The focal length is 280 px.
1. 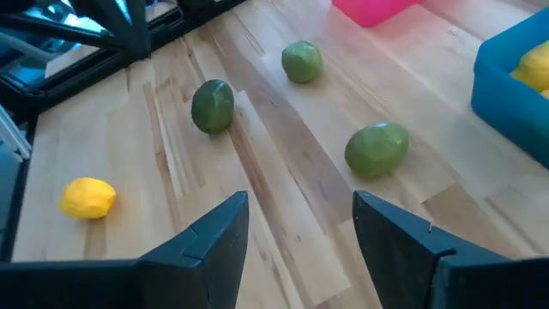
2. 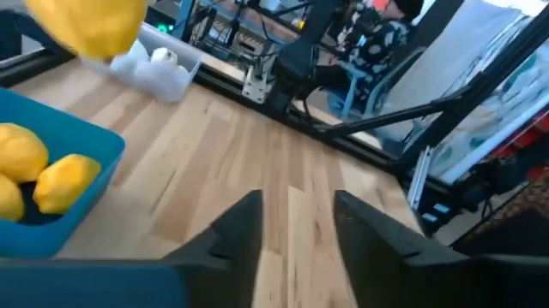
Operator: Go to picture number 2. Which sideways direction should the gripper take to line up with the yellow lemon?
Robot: left
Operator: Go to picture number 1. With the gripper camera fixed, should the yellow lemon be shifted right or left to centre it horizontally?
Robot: right
